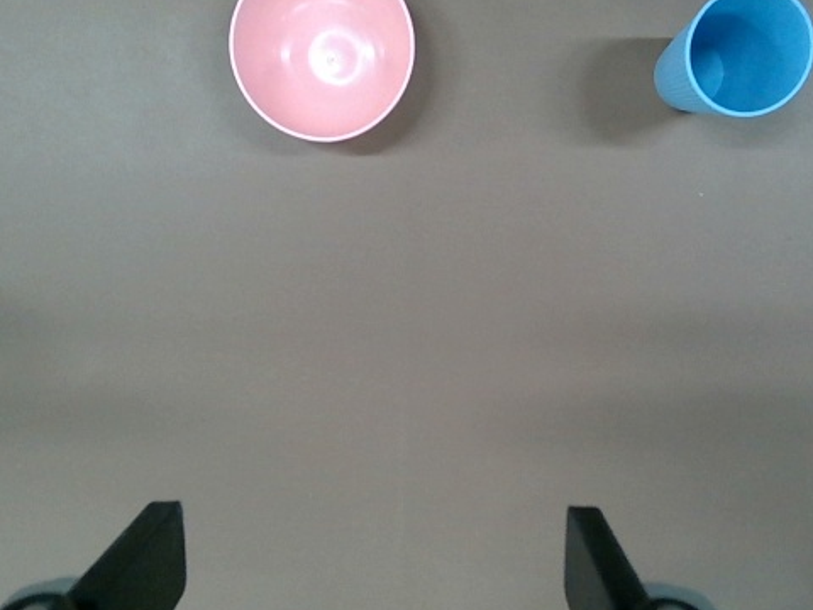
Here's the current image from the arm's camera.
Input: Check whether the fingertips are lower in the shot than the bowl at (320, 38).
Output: Yes.
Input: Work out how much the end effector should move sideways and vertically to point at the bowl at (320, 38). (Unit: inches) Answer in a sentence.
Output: Move 2.6 inches left and 8.2 inches up to align with the bowl at (320, 38).
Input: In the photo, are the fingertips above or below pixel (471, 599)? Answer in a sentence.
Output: In the photo, the fingertips are above pixel (471, 599).
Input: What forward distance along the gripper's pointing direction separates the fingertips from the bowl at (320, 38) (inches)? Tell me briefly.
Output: 14.9 inches or so.
